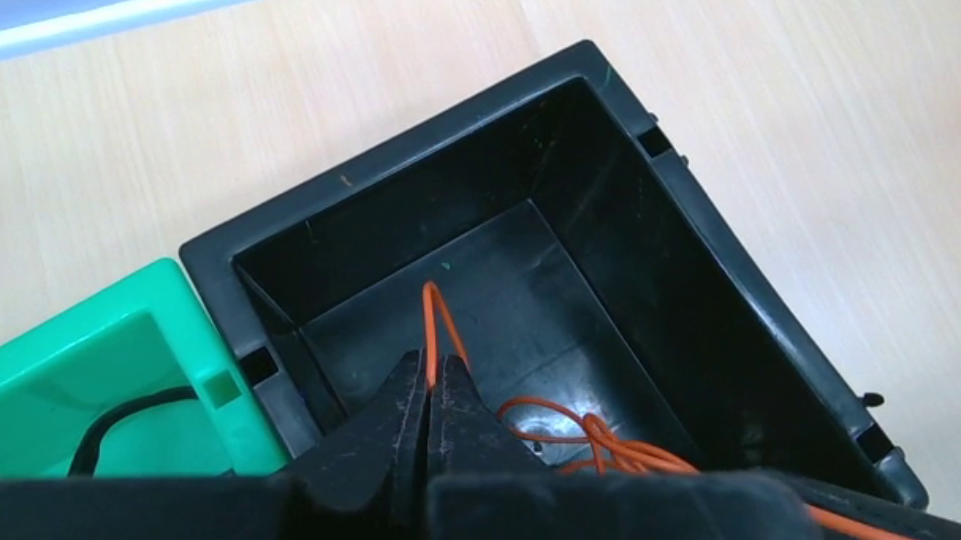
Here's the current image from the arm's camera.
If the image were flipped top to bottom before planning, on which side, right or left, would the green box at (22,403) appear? left
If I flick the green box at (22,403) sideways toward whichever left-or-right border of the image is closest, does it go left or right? left
